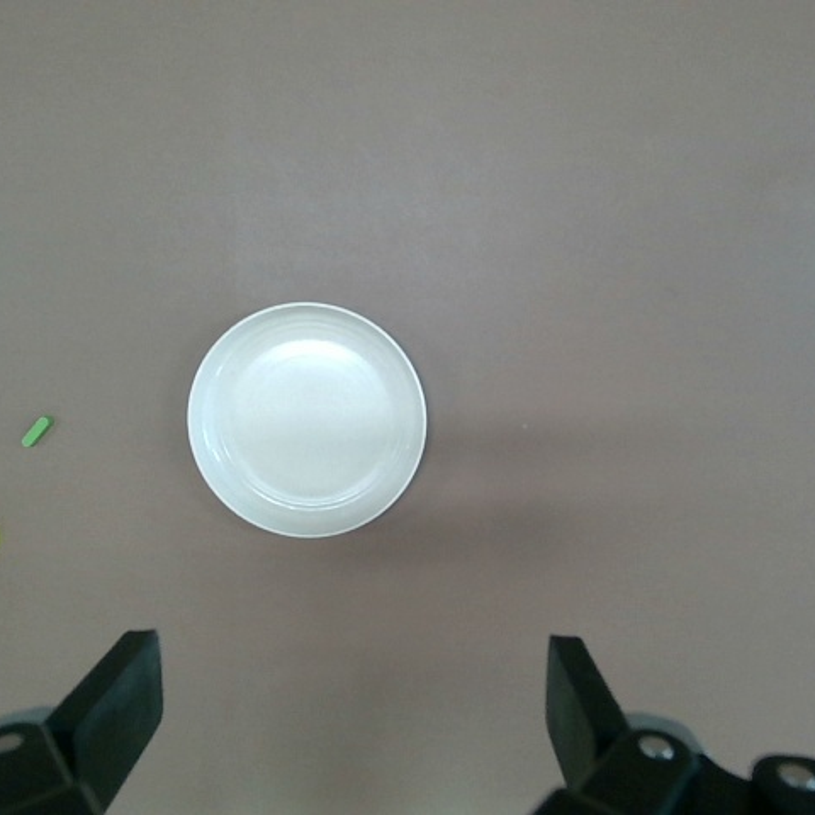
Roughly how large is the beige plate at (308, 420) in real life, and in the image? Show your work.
True size ≈ 20.0 cm
Edges: (187, 420), (427, 420)
Size in pixels = 427 - 187 = 240 px
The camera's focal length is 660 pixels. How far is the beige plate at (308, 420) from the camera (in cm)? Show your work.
Distance from the camera = focal length · true size / size in pixels = 660 · 20.0 / 240 = 55.0 cm
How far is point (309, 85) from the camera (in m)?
0.533
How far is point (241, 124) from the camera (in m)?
0.537
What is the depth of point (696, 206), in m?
0.548
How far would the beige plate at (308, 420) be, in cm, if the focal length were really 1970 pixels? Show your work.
Distance from the camera = focal length · true size / size in pixels = 1970 · 20.0 / 240 = 164.2 cm
